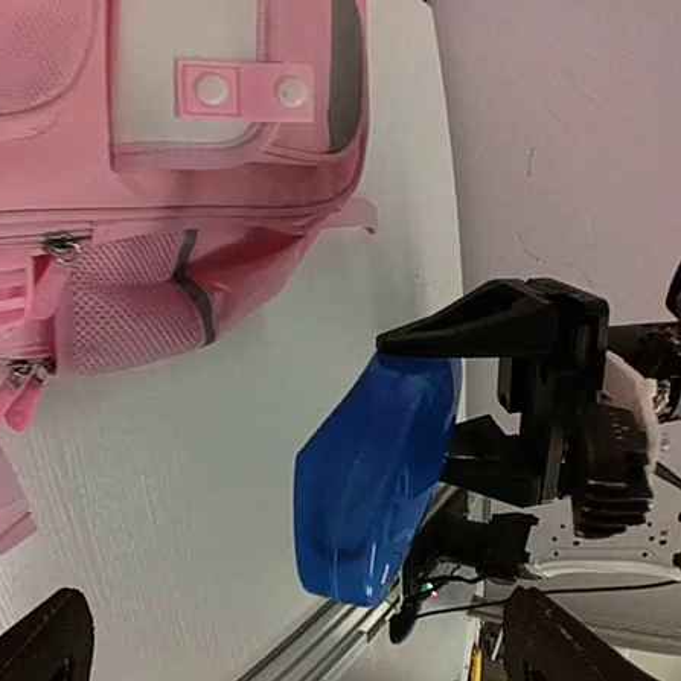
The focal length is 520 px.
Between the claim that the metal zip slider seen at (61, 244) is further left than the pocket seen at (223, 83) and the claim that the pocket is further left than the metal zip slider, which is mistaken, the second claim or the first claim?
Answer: the second claim
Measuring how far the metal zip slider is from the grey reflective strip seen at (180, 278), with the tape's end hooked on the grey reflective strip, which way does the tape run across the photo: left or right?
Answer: left
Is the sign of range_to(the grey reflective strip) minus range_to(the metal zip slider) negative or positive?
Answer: positive
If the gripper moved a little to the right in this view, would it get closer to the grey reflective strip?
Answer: no
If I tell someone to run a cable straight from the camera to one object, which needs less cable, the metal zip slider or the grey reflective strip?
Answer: the metal zip slider
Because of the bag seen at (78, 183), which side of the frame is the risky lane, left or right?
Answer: left
